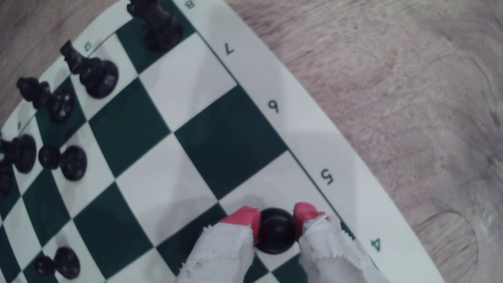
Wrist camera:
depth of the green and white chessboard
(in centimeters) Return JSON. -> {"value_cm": 14.3}
